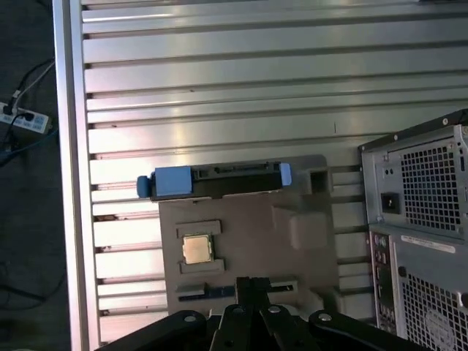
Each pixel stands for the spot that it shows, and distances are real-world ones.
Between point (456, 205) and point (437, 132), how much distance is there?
0.200 ft

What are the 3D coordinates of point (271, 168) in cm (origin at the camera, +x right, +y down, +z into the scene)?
(2.9, -0.8, 22.0)

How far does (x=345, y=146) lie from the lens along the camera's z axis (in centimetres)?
37.9

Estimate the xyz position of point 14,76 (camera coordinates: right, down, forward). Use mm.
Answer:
(-916, -437, 1201)

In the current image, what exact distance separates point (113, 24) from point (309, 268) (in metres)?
0.41

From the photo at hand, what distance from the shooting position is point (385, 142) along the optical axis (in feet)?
1.02

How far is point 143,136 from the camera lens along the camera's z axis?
374 mm

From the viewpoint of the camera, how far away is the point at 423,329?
274mm

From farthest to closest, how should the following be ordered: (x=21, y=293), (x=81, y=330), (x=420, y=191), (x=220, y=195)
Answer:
(x=21, y=293) → (x=81, y=330) → (x=420, y=191) → (x=220, y=195)

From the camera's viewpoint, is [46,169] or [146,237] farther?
[46,169]

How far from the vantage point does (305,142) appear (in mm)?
378

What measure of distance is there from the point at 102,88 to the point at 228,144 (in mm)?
181

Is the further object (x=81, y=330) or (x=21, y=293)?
(x=21, y=293)

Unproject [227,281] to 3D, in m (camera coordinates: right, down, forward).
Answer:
(-0.007, 0.127, 0.359)

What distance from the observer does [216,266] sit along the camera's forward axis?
0.35 m

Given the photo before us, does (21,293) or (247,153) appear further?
(21,293)

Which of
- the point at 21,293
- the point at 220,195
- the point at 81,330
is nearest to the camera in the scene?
the point at 220,195

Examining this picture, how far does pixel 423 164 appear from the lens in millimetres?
274

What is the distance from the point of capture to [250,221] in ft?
1.19

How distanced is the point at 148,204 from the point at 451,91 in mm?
431

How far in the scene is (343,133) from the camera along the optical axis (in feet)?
1.25

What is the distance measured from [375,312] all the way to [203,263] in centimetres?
23.0

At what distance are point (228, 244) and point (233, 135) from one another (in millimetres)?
139
